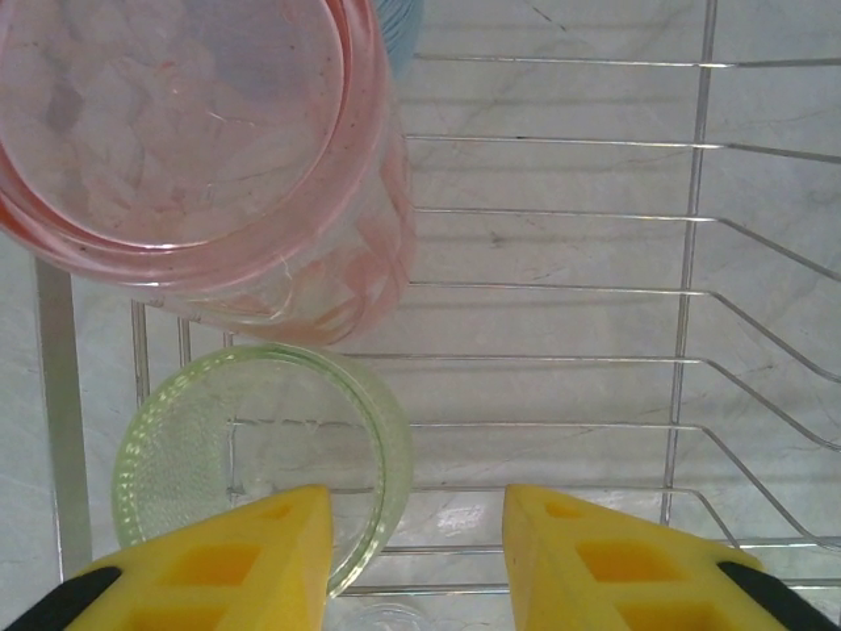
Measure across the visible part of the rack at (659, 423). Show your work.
Actual size ≈ 20.7 cm
Edges: (397, 314), (815, 314)
Apparent size = 815 - 397 = 418 px
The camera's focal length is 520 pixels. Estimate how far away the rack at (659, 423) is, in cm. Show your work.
Depth = focal length × actual size / apparent size = 520 × 20.7 / 418 = 25.8 cm
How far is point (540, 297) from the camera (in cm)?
24.3
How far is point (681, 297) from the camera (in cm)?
24.7
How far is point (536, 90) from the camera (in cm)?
22.9
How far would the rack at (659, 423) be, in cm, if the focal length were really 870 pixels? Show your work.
Depth = focal length × actual size / apparent size = 870 × 20.7 / 418 = 43.1 cm
